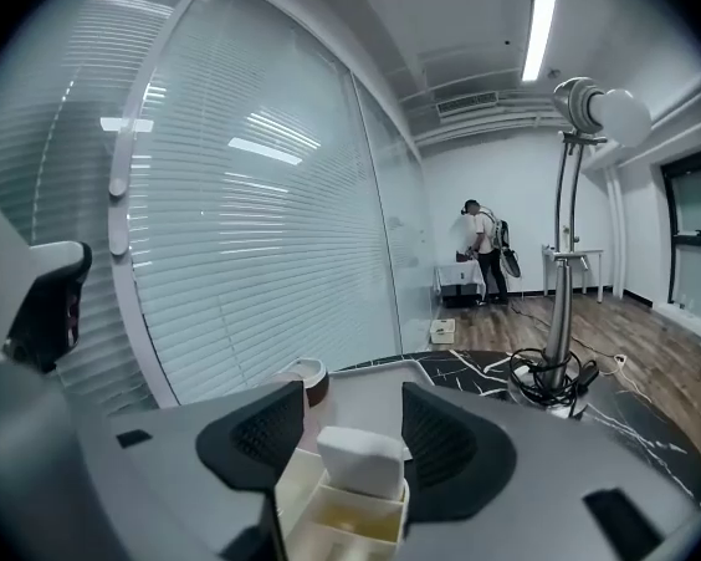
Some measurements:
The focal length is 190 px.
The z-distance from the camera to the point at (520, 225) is 233.8 centimeters.
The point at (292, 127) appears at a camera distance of 54.9 centimeters.
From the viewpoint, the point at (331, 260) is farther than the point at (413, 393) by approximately 59.5 centimeters.
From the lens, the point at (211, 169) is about 34.1 centimeters away.
